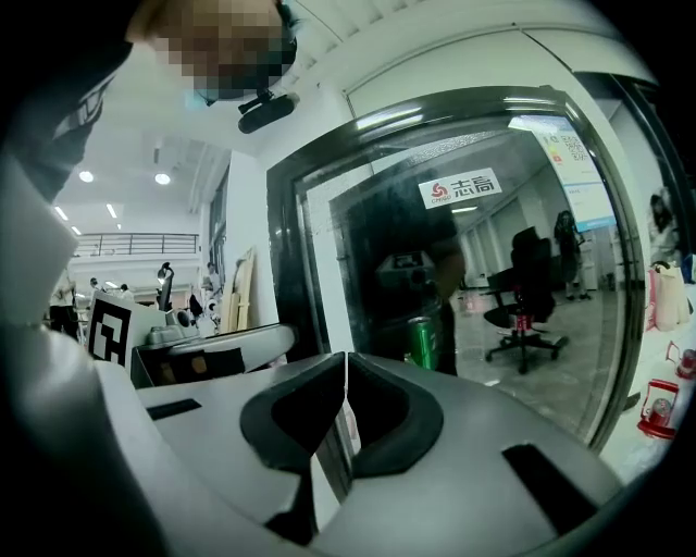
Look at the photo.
Answer this for the image: pixel [250, 227] closer to the camera than pixel [238, 178]? Yes or no?
=> yes
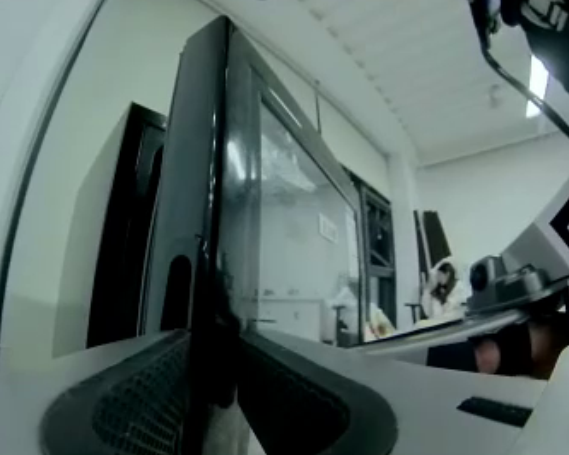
Answer this for the image: pixel [132, 96] closer to the camera than pixel [79, 94]? Yes or no?
=> no
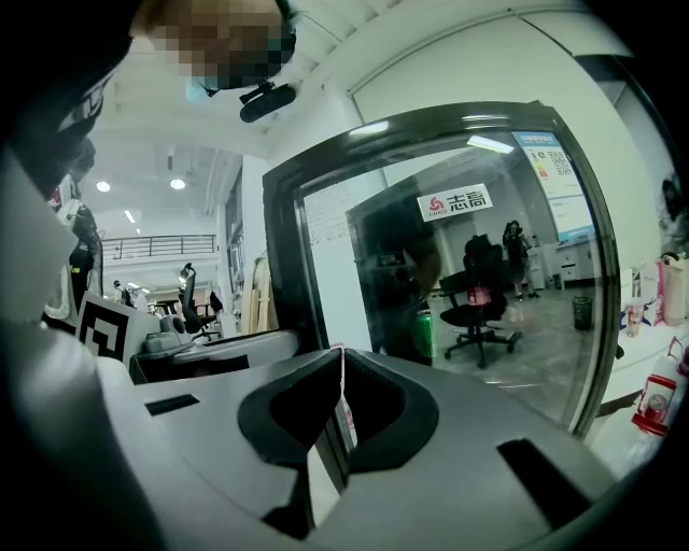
Answer this for the image: pixel [243, 222] closer to the camera than pixel [305, 283]? Yes or no?
=> no
